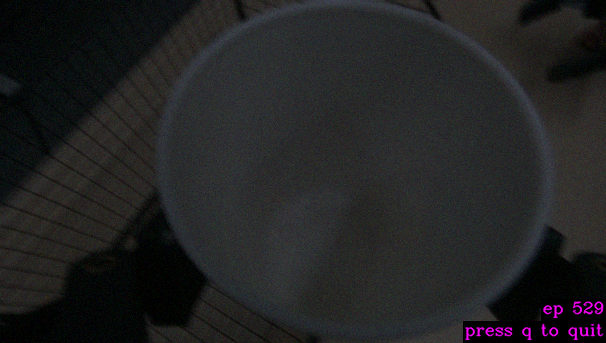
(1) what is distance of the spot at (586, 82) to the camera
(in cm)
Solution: 35.3 centimeters.
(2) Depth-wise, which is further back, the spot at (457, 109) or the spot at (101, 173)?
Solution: The spot at (101, 173).
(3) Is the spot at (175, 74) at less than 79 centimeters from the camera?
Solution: Yes.
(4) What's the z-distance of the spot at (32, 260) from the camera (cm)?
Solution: 29.2 centimeters.
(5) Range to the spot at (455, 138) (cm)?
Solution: 6.8 centimeters.
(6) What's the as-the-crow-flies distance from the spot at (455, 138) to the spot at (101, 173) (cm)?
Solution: 36.4 centimeters.
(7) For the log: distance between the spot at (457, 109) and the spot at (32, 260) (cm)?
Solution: 38.1 centimeters.
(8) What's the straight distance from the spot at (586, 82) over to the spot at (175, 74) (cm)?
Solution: 49.0 centimeters.
